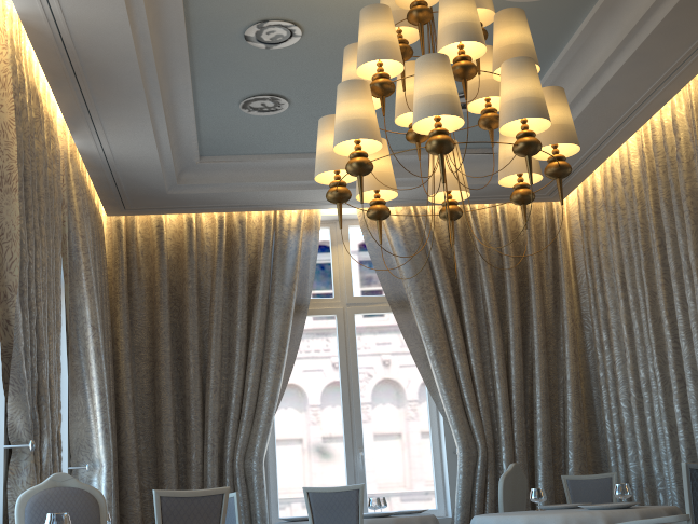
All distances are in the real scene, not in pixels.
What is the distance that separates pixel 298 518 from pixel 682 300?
3.77 metres

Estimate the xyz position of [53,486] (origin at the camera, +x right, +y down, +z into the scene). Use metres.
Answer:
(-1.65, 1.26, 5.25)

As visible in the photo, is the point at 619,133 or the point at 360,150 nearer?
the point at 360,150

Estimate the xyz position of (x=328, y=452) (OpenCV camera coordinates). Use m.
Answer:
(-0.36, 3.29, 16.48)

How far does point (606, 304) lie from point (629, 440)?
1.35 m

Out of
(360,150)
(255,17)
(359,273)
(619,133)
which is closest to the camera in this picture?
(360,150)

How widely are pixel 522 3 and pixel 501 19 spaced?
1.61 meters

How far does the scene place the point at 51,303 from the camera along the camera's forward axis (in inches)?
259

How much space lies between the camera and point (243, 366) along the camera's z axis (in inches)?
385

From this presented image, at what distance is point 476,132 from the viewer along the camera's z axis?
9.17 meters

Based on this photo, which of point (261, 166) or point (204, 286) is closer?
point (261, 166)

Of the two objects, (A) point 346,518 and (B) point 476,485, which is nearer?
(A) point 346,518

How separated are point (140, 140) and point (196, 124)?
2.03 feet

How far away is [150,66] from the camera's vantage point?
6.86m

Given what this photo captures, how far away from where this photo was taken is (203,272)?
1022 cm

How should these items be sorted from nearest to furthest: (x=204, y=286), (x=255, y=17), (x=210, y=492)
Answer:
(x=210, y=492)
(x=255, y=17)
(x=204, y=286)

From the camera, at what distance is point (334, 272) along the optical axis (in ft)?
35.0

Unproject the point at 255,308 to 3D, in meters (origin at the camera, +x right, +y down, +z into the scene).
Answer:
(-0.98, 0.49, 9.96)

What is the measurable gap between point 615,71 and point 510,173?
234 centimetres

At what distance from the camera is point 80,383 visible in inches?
327

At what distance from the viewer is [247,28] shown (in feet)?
22.5

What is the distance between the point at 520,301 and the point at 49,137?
18.1 ft

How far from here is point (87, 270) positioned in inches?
323
